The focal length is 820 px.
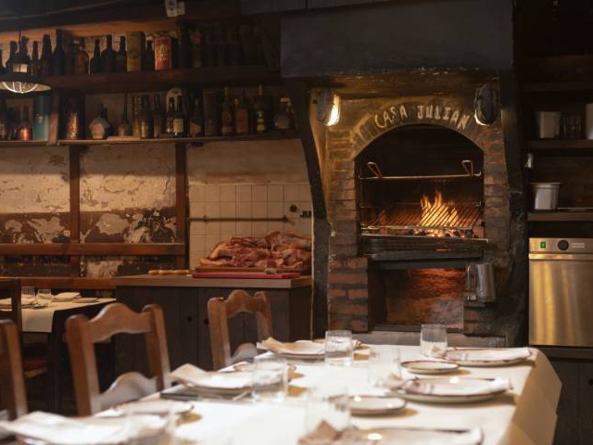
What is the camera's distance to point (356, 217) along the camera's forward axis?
5.76m

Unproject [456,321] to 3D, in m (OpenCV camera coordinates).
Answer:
(1.13, 0.70, 5.84)

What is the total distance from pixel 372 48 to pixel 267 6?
703 mm

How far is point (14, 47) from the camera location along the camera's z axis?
23.2 feet

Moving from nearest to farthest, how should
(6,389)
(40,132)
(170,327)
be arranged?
(6,389)
(170,327)
(40,132)

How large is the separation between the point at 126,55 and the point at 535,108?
3.28 meters

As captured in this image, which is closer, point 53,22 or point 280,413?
point 280,413

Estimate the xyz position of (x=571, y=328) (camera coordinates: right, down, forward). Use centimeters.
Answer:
(174, 67, 522)

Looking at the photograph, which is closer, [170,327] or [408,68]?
[408,68]

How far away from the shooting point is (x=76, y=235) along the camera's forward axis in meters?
6.98

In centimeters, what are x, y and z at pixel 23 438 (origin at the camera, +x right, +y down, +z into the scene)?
(-61, 48, 184)

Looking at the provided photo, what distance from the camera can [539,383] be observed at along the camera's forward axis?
9.77ft

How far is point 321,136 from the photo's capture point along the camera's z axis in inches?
227

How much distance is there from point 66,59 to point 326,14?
2777 mm

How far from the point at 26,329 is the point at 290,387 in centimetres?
333

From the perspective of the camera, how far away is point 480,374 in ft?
9.50

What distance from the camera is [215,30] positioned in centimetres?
658

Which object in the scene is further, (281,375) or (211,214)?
(211,214)

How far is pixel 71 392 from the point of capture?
6.28m

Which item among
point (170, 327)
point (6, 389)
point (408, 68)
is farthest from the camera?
point (170, 327)

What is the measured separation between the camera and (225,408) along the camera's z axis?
231 cm

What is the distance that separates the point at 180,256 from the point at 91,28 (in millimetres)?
1990

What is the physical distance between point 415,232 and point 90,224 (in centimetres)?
290
